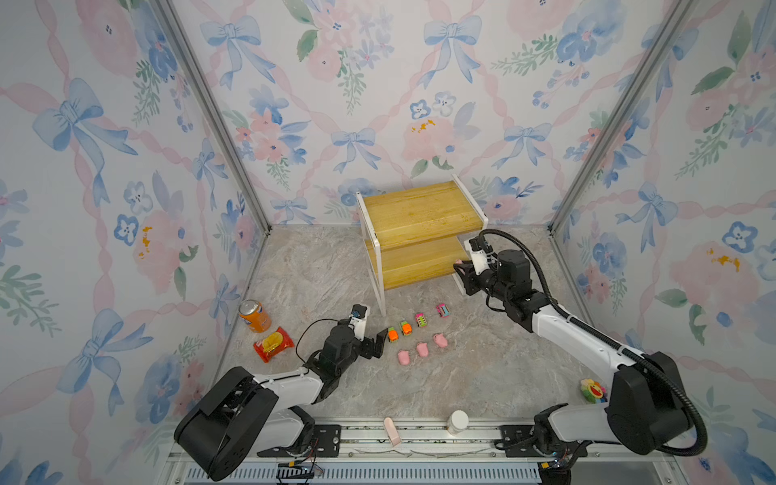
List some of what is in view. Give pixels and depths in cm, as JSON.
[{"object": "white bottle cap", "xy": [458, 421], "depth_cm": 71.6}]
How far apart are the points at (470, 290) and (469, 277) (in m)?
0.042
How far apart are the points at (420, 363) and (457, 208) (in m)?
0.456
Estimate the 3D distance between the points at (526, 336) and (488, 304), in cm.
27.4
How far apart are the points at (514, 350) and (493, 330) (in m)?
0.081
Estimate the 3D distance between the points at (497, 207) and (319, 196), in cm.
69.4
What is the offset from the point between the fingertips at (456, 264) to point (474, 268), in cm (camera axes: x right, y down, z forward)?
2.1, 0.9, -10.3
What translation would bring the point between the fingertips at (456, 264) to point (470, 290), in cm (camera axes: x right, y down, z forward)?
1.5, 6.4, -8.8
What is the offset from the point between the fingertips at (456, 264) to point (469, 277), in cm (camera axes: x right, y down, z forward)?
0.8, 2.9, -10.9
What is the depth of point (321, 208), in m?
1.193
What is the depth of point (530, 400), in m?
0.821
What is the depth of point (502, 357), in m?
0.894
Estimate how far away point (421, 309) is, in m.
0.995
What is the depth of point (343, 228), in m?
1.220
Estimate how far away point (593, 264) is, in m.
1.033
